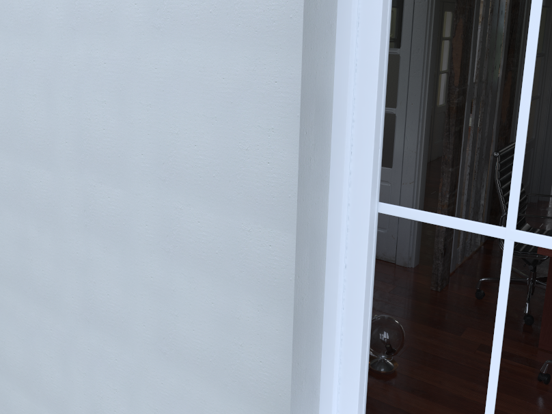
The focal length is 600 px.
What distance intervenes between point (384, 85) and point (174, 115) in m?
0.71

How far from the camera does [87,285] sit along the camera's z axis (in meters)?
2.14

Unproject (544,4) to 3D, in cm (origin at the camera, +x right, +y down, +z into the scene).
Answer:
(247, -187, 551)

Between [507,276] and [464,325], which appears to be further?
[464,325]

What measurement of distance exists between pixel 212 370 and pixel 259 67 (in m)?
0.93

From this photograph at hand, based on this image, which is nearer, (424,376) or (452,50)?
(424,376)

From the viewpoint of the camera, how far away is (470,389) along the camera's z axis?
10.3 ft

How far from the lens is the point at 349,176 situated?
129cm

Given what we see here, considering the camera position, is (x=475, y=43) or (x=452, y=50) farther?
(x=475, y=43)

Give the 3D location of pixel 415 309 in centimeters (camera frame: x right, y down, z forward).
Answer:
(90, 66, 398)

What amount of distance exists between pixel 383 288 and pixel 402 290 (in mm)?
129

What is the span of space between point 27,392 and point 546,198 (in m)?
5.57

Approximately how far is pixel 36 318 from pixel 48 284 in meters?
0.19

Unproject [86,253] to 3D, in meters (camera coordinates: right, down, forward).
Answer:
(-0.66, 0.16, 2.10)

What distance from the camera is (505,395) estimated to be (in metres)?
3.11

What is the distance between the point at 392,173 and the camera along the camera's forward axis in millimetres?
4528

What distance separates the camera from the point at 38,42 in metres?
2.00

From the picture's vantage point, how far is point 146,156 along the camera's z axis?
1.82 m

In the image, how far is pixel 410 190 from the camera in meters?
4.47

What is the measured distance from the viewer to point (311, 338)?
1.37 metres

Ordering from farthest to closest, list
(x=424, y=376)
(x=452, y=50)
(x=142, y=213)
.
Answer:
1. (x=452, y=50)
2. (x=424, y=376)
3. (x=142, y=213)

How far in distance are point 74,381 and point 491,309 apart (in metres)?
2.73

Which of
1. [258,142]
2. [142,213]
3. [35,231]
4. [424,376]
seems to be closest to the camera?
[258,142]
